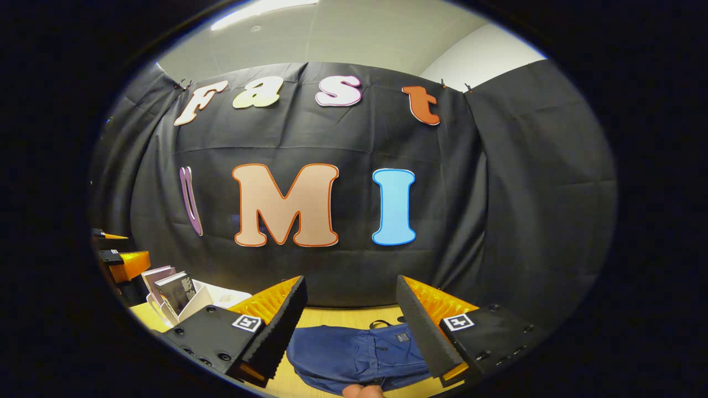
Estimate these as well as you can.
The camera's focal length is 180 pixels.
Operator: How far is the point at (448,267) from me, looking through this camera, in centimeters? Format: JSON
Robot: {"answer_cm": 63.3}
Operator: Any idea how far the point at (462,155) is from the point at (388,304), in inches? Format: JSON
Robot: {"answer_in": 32.1}
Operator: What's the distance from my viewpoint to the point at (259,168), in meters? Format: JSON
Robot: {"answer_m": 0.494}
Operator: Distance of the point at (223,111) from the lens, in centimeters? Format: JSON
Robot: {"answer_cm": 44.6}
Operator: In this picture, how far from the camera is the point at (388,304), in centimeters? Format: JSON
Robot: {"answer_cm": 62.9}
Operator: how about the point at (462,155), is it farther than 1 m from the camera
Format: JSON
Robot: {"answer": false}
